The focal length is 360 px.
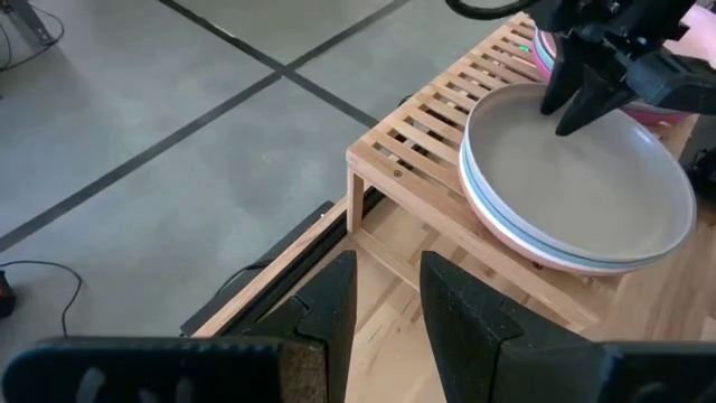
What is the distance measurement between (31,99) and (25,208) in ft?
2.584

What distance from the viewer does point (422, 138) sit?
36.6 cm

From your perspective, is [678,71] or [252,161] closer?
[678,71]

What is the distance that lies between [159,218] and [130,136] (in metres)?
0.570

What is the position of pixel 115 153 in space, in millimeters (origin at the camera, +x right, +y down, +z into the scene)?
(-1161, -242, 1707)

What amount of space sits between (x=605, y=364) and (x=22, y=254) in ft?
6.239

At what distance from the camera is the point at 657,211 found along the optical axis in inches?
11.35

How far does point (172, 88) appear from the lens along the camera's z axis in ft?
6.559

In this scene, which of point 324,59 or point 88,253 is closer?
point 88,253

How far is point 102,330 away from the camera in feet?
4.036

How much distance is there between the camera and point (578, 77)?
0.321 metres

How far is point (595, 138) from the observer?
334mm

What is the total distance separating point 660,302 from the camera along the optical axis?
448 mm

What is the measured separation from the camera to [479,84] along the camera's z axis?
424mm

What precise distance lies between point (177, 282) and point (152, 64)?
4.826 feet

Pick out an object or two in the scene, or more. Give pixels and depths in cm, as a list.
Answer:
- pink plate (503, 242): 28.9 cm

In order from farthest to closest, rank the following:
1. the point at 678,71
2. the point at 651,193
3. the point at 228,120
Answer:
the point at 228,120
the point at 651,193
the point at 678,71

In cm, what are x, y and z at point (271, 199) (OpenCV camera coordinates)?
(-38.7, -2.2, 157.9)
